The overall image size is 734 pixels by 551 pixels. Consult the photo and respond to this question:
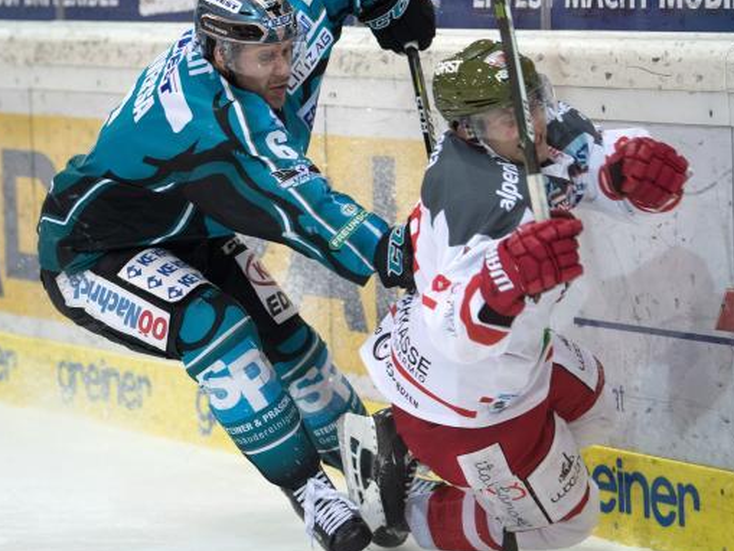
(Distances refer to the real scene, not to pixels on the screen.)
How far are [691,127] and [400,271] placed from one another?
3.54 ft

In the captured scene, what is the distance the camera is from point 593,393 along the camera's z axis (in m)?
7.57

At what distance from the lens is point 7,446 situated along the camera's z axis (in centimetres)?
1070

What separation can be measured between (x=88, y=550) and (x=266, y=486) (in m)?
1.27

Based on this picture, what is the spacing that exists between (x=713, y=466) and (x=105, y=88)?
11.7 feet

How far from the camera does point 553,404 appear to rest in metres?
7.54

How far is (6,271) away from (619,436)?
13.0ft

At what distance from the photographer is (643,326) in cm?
824

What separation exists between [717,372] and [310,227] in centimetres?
114

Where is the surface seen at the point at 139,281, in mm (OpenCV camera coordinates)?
(-515, 15, 8046)

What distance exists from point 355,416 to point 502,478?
2.68 feet

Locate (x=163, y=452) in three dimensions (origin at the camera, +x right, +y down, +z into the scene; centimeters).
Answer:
(-60, 52, 1052)

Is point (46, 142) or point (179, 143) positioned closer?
point (179, 143)

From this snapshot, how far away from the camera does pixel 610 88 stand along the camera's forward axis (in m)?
8.25

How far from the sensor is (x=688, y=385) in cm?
810

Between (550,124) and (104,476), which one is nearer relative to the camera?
(550,124)

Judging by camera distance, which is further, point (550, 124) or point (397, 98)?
point (397, 98)

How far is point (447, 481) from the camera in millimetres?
7506

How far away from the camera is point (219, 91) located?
7596 millimetres

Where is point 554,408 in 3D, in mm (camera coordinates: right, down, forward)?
(398, 283, 7548)

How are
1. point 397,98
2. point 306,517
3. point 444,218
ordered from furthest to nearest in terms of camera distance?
point 397,98, point 306,517, point 444,218

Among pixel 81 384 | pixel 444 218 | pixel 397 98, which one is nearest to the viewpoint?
pixel 444 218

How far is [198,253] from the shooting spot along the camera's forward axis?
8.49 m
